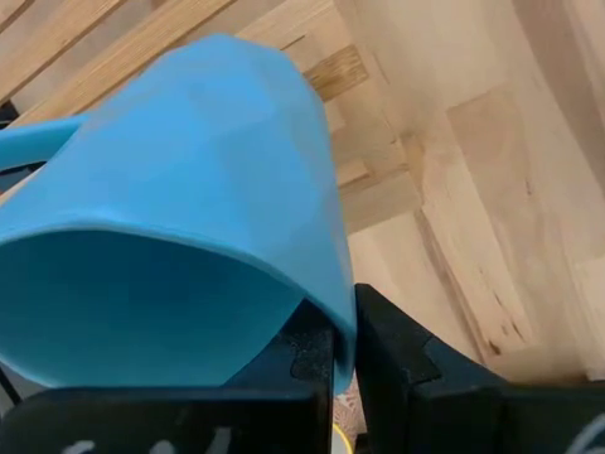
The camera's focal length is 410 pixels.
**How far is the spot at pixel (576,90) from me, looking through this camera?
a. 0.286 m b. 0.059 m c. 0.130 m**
a

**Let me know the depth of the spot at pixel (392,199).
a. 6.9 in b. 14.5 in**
a

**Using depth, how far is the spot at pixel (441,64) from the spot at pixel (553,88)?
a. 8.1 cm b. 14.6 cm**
a

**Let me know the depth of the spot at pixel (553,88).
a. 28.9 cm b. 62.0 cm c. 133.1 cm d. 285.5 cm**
a

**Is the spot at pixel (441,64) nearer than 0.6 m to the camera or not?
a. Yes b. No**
a

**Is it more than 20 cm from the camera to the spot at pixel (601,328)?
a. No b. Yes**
b

